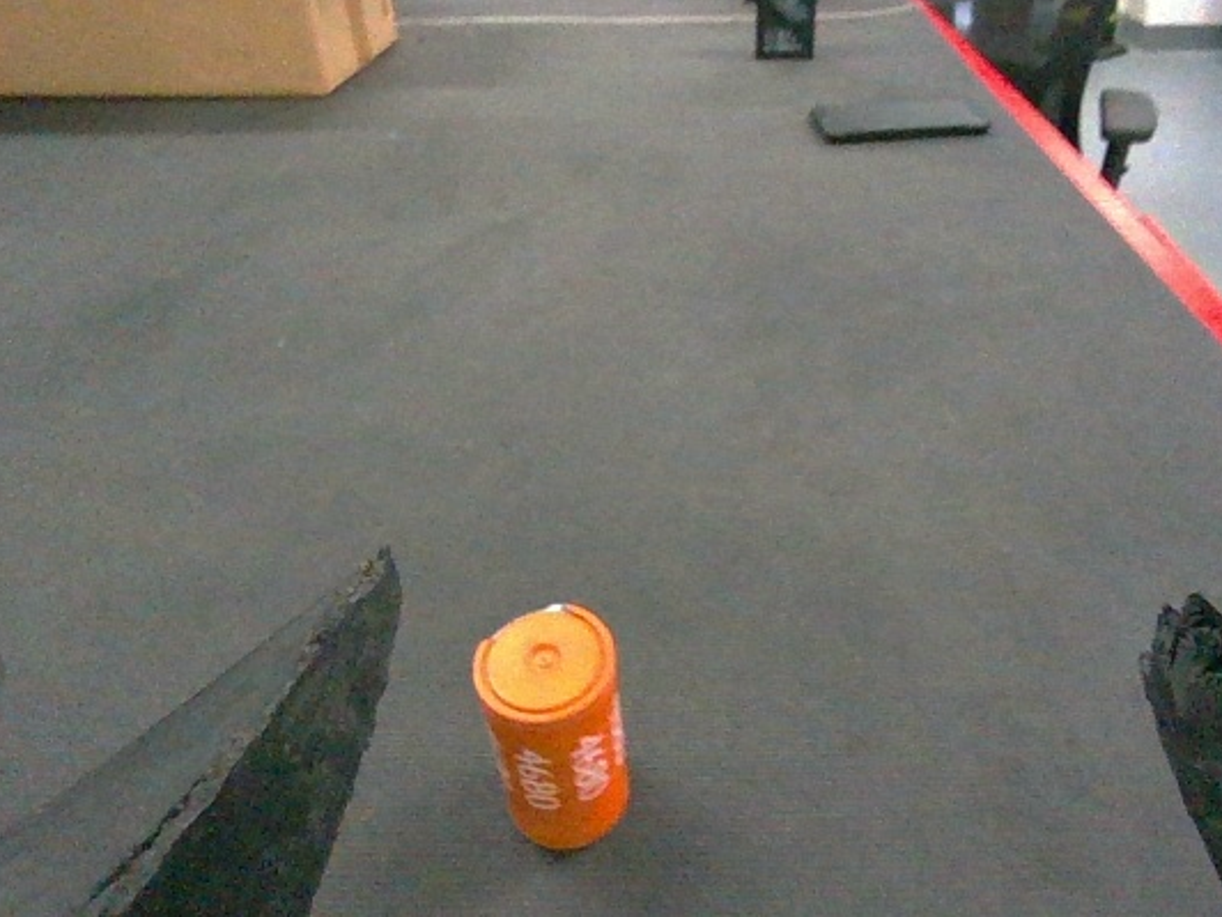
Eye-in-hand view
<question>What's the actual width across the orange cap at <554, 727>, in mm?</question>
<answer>About 40 millimeters</answer>
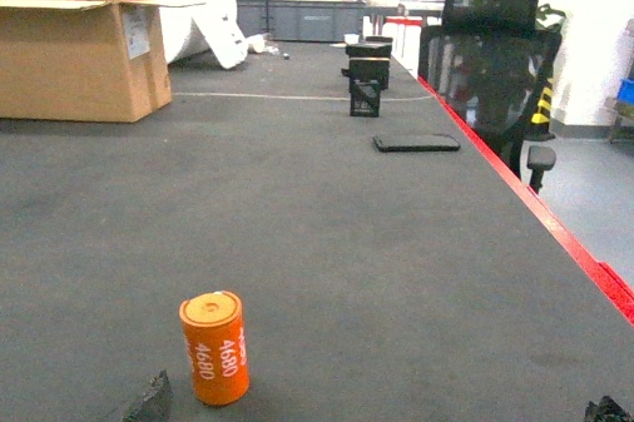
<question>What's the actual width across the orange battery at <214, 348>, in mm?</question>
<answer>About 42 millimeters</answer>
